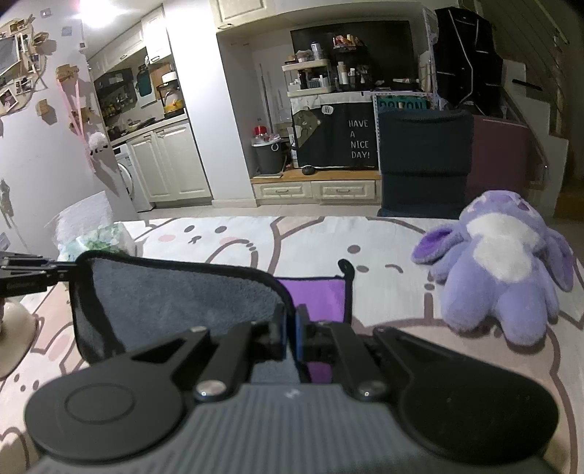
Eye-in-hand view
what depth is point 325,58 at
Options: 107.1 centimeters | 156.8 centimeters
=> 156.8 centimeters
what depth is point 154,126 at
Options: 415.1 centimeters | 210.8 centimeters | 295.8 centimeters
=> 210.8 centimeters
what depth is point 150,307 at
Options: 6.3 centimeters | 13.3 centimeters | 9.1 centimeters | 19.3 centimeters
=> 19.3 centimeters
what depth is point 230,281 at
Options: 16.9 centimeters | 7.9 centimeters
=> 16.9 centimeters
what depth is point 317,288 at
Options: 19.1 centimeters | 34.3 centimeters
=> 34.3 centimeters
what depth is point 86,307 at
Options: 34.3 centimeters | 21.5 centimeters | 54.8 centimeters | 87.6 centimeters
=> 21.5 centimeters
